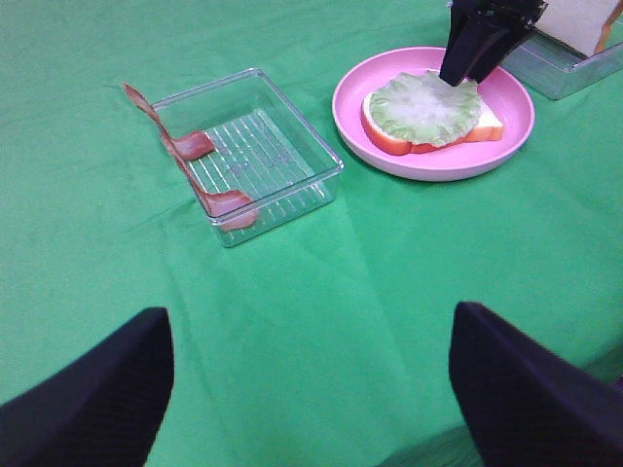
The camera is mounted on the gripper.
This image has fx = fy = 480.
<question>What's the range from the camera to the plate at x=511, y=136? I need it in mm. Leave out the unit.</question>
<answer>503</answer>
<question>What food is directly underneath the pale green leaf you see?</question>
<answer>Bread</answer>
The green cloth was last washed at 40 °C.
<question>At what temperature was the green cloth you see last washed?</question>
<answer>40 °C</answer>
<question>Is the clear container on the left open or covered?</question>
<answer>It is open, with no lid on it.</answer>
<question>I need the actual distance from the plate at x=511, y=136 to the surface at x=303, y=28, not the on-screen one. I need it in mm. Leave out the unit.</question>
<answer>345</answer>
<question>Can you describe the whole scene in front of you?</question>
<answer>A green cloth covers the surface, with a pink plate near the top right holding bread topped with a pale green leaf. To the left is a clear container with some pinkish-red slices in it, and part of another clear container shows at the top right corner. Dark gripper fingers reach in from the top, right by the leaf.</answer>
